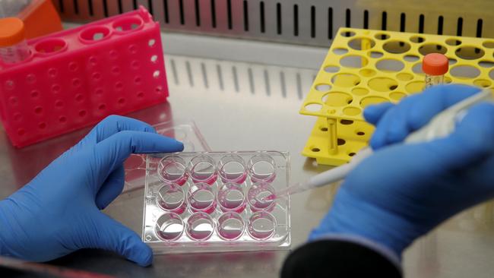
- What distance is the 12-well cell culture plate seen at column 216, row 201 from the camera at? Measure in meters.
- 1.106 meters
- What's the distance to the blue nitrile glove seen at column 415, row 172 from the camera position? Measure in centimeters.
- 81.1 centimeters
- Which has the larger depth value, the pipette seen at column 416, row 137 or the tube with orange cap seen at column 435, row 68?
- The tube with orange cap
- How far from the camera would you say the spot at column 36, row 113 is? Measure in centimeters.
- 120.0 centimeters
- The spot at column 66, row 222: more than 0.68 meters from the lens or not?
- Yes
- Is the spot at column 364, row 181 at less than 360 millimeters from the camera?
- No
